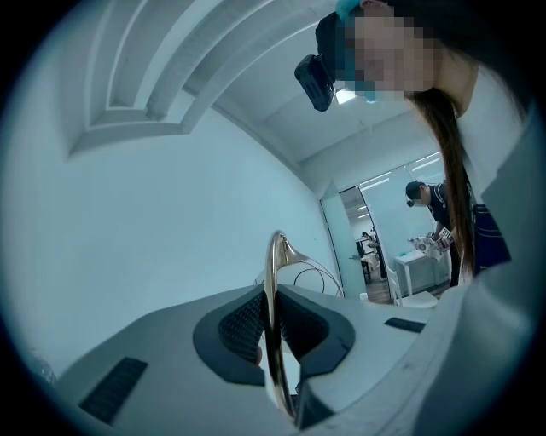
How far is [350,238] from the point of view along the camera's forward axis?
70.58 inches

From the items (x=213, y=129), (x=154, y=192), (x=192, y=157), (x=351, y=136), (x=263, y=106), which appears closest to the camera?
(x=154, y=192)

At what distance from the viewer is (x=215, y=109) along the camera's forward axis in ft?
3.635

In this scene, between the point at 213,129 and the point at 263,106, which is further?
the point at 263,106

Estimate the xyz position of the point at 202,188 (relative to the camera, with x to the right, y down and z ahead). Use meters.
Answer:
(-0.370, -0.159, 0.628)

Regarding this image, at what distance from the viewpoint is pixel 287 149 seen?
2.468 meters

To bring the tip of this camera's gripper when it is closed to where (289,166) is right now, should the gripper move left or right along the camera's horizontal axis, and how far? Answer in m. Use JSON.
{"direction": "right", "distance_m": 0.331}

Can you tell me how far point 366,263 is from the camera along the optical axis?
304.8 centimetres

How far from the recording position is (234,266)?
0.637m

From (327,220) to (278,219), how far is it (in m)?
1.836

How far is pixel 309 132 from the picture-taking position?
2.171 meters

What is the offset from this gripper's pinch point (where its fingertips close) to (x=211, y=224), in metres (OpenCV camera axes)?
(-0.314, -0.023, 0.499)

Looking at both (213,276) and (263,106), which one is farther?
(263,106)

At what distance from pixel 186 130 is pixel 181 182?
0.375m

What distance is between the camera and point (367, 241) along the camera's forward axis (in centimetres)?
289.2

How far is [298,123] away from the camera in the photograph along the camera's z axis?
6.495 feet

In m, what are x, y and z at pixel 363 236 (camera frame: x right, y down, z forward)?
(2.065, 0.411, 2.570)

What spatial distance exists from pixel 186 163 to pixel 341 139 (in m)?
2.941

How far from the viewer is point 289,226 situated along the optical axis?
4.155 feet

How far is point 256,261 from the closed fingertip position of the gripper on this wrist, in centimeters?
70.2

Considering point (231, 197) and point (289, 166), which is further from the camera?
point (289, 166)

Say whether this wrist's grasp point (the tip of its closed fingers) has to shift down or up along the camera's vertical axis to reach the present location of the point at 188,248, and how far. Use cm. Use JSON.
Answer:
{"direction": "down", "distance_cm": 7.4}

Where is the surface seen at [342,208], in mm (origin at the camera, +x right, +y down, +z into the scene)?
(1115, -162, 1896)

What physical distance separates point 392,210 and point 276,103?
2666 mm

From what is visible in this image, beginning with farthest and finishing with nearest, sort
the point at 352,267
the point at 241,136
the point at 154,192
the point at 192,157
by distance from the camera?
the point at 352,267, the point at 241,136, the point at 192,157, the point at 154,192

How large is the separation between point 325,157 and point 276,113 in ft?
4.660

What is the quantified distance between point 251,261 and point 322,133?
2669 mm
